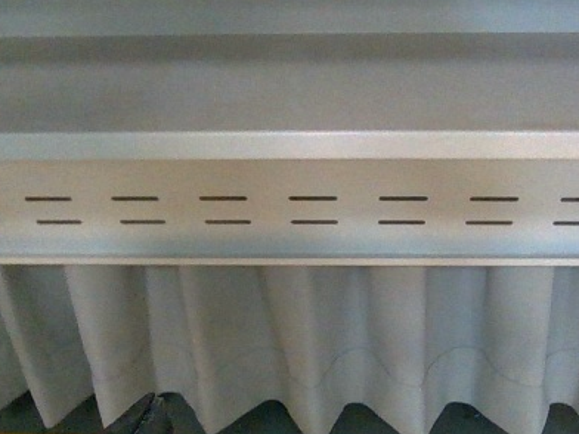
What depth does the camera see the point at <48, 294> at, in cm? 78.5 centimeters
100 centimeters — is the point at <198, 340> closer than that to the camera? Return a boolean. True
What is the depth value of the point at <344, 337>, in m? 0.751 meters
